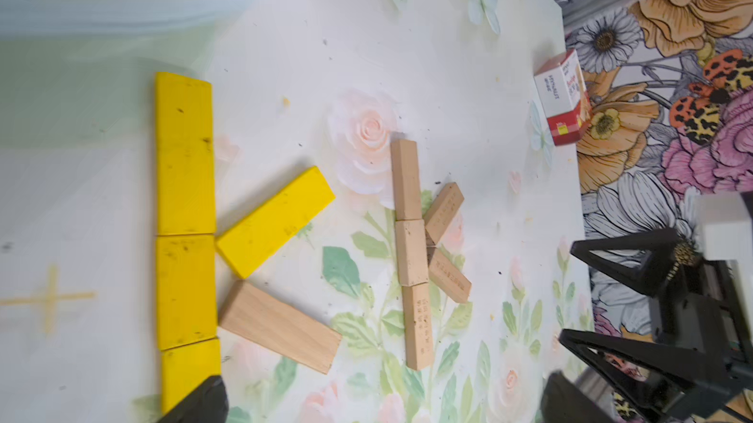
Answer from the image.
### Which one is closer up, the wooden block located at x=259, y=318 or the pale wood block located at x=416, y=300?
the wooden block

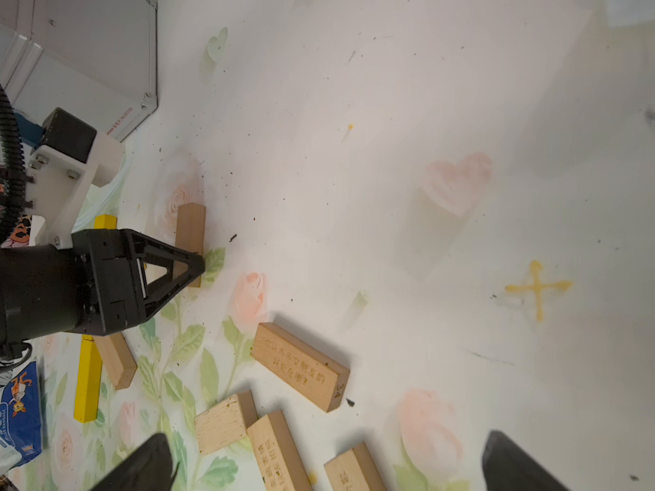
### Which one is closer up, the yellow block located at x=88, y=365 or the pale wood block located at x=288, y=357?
the pale wood block

